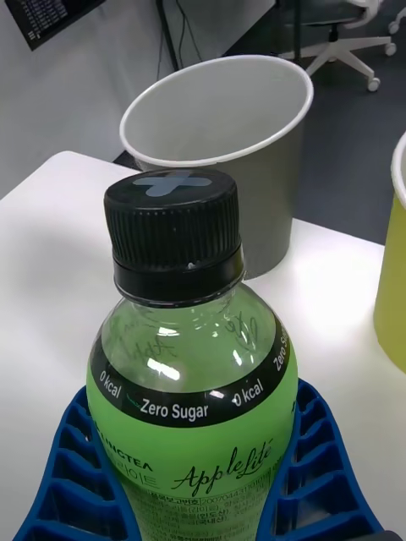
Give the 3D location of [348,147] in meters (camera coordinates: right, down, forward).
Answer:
(0.753, -0.640, 1.682)

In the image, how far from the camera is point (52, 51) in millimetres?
1512

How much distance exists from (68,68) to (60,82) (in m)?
0.080

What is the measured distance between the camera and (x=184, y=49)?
7.153ft

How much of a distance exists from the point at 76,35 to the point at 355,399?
1.923 metres

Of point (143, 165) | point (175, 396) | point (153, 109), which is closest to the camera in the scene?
point (175, 396)

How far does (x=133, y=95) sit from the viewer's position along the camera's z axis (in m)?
1.975

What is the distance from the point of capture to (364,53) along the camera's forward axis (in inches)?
85.77

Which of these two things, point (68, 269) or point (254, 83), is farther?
point (68, 269)

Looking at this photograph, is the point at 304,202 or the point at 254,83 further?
the point at 304,202

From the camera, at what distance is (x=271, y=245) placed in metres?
0.439

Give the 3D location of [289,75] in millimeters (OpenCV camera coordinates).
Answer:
(100, -221, 368)

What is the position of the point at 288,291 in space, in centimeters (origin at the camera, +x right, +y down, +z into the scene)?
(12.1, 2.5, 46.1)

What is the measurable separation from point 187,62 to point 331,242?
2.249 meters

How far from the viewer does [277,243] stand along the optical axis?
44.7 centimetres

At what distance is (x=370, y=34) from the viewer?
7.407 feet

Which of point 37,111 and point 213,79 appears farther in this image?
point 37,111

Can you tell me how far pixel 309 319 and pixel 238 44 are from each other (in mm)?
2905

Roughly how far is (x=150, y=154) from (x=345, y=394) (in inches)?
14.50

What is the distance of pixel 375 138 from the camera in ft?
5.494

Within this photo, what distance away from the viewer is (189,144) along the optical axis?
1.564 feet

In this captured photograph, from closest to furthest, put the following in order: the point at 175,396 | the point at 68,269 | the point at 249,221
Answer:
the point at 175,396, the point at 249,221, the point at 68,269

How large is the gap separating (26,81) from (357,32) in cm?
219.3
